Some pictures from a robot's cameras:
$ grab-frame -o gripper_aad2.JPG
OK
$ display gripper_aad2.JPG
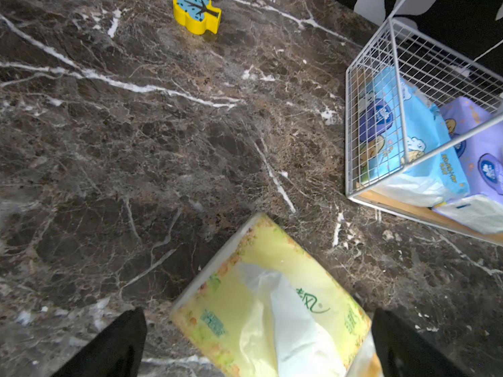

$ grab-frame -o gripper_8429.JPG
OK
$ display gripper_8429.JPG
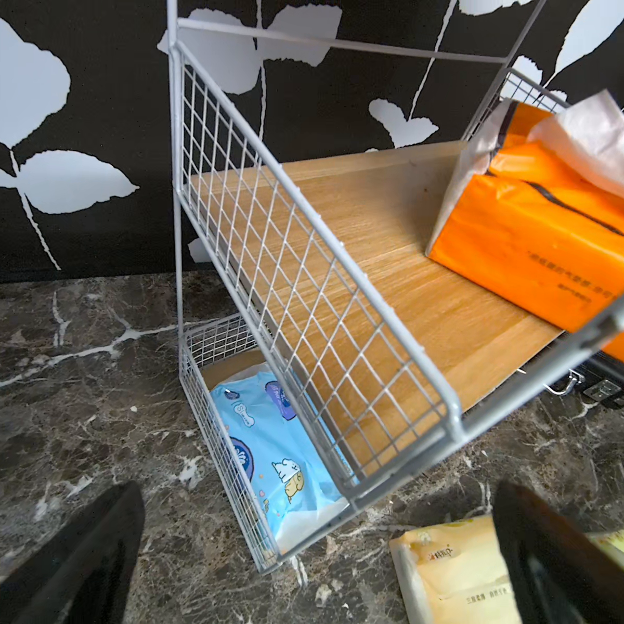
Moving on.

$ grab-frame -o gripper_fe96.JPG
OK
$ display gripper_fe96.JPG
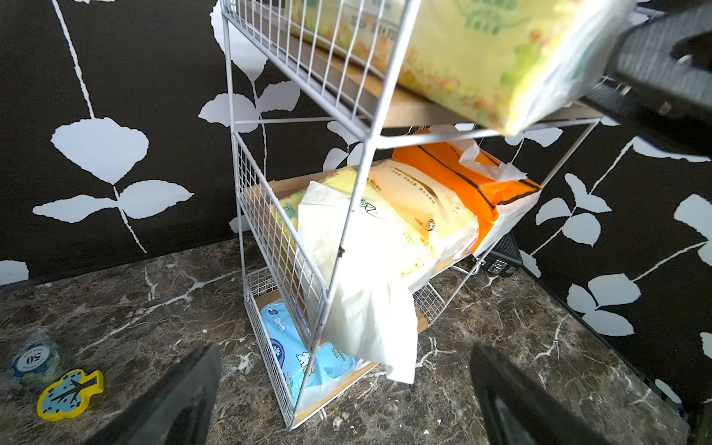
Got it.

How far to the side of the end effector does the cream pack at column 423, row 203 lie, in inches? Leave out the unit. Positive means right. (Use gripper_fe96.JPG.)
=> 2.8
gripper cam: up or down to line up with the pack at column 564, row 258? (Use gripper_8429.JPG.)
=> up
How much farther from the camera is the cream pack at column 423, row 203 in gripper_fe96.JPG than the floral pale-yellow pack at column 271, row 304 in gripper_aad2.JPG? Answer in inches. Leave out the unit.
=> 3.7
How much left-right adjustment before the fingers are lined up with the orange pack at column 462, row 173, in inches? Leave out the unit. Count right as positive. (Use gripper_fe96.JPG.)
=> 5.0
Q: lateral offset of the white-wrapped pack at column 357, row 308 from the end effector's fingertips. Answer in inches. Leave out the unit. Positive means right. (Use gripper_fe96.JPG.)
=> 0.2
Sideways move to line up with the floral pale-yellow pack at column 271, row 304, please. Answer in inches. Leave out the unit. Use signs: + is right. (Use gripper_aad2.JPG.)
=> 0.2
